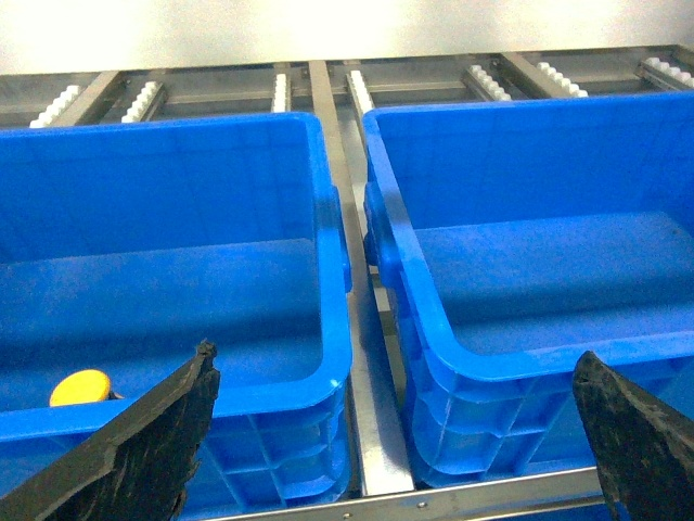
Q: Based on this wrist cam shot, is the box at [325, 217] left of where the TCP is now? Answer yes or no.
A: Yes.
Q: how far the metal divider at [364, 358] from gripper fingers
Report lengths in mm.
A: 301
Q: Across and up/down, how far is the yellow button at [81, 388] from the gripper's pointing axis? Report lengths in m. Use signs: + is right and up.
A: (-0.202, -0.151)
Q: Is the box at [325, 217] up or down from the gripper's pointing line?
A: down
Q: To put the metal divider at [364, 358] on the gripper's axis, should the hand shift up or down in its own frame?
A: down
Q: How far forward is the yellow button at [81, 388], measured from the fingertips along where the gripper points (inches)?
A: 5.6
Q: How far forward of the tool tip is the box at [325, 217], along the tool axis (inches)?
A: 8.4
